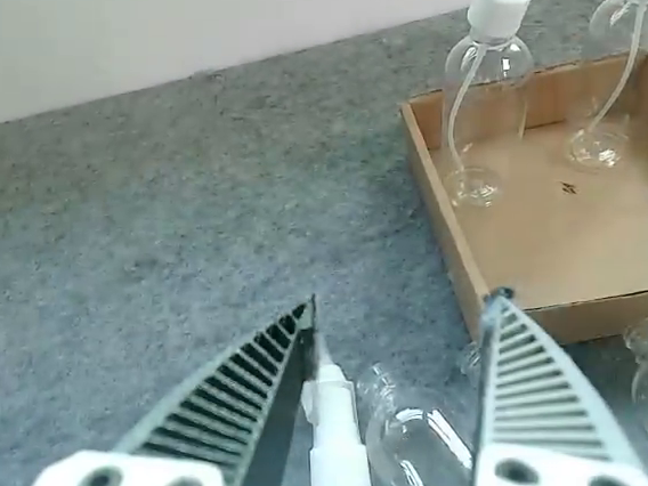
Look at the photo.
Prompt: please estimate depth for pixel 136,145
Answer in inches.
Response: Looks like 15.2 inches.

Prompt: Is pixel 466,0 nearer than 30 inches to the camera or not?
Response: yes

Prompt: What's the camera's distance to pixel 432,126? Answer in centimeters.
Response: About 31.9 centimeters.

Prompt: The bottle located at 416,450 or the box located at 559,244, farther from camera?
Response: The box is further.

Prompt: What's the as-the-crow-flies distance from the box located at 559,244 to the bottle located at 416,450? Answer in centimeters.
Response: That's roughly 13.3 centimeters.

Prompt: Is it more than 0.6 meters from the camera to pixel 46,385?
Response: no

